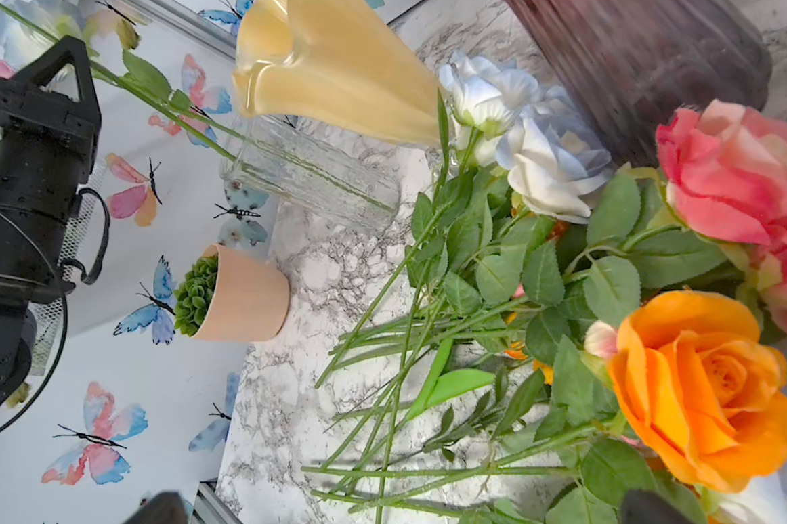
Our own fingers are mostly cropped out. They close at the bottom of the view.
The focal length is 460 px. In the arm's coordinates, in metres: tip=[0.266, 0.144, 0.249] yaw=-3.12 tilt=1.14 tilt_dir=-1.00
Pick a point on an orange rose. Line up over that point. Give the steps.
Orange rose: at (698, 380)
Going straight down, the gripper lands at: (703, 506)
Gap right in the image: about 0.022 m
Gap up in the image: about 0.045 m
Image right, in the arm's axes = (cos(yaw), sin(yaw)) = (cos(-3.12), sin(-3.12)) = (-1.000, -0.022)
Image up, in the arm's axes = (-sin(yaw), cos(yaw)) = (0.022, -1.000)
Move = gap right * image right + gap up * image up = 0.022 * (-1.000, -0.022) + 0.045 * (0.022, -1.000) = (-0.021, -0.045) m
Goal = tip + move = (0.266, 0.144) + (-0.021, -0.045) = (0.245, 0.099) m
Distance to move = sqrt((-0.021)^2 + (-0.045)^2) = 0.050 m
Lined up before moving (within 0.02 m)? 0.050 >= 0.02, so no
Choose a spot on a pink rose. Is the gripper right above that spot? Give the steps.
Pink rose: at (748, 189)
Going straight down, the gripper lands at: (703, 506)
Gap right in the image: about 0.056 m
Gap up in the image: about 0.119 m
Image right, in the arm's axes = (cos(yaw), sin(yaw)) = (cos(-3.12), sin(-3.12)) = (-1.000, -0.022)
Image up, in the arm's axes = (-sin(yaw), cos(yaw)) = (0.022, -1.000)
Move = gap right * image right + gap up * image up = 0.056 * (-1.000, -0.022) + 0.119 * (0.022, -1.000) = (-0.053, -0.120) m
Goal = tip + move = (0.266, 0.144) + (-0.053, -0.120) = (0.213, 0.024) m
Distance to move = sqrt((-0.053)^2 + (-0.120)^2) = 0.131 m
Lined up (within 0.02 m)? 0.131 >= 0.02, so no
